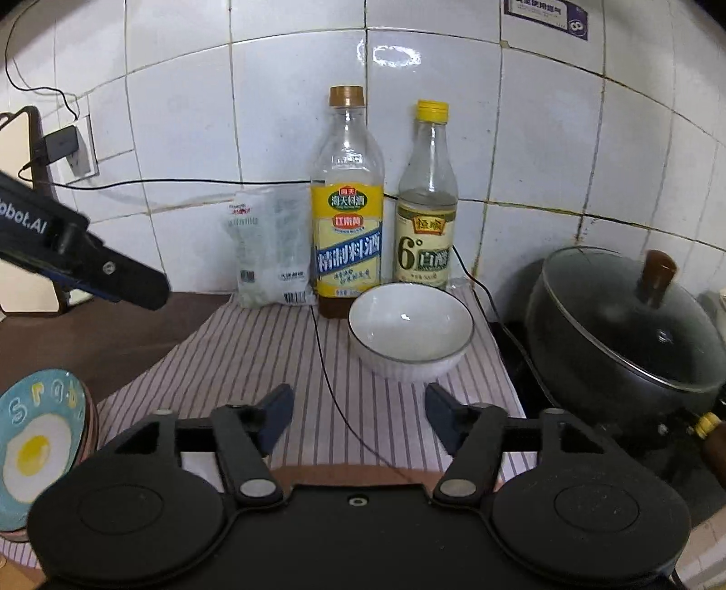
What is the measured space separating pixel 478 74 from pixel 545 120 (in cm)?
10.4

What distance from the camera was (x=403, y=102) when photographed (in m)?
0.33

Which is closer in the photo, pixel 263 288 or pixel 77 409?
pixel 77 409

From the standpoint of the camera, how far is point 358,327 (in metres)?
0.33

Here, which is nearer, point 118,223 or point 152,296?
point 152,296

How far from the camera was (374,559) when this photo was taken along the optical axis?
41 mm

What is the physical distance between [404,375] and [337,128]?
0.804ft

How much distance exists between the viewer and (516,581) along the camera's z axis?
0.03m

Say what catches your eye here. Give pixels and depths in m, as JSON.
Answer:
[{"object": "yellow-labelled bottle", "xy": [347, 213], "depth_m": 0.325}, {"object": "vinegar bottle", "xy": [427, 204], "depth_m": 0.323}, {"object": "lidded black pot", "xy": [626, 331], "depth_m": 0.227}, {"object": "white packet", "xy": [272, 254], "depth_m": 0.383}, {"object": "tiled wall", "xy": [182, 114], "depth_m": 0.320}]

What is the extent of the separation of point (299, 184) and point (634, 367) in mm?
382

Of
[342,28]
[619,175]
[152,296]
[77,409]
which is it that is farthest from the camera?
[619,175]

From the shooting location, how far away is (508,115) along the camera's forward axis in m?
0.33

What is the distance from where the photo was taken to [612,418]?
210 mm

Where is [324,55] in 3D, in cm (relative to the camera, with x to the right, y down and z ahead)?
(-3.4, -28.5, 29.4)

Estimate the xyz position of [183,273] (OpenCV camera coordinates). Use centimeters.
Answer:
(-25.0, -5.8, 44.8)

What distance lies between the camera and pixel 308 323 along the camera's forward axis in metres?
0.39

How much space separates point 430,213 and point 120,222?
1.401 ft

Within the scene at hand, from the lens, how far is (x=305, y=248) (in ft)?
1.27
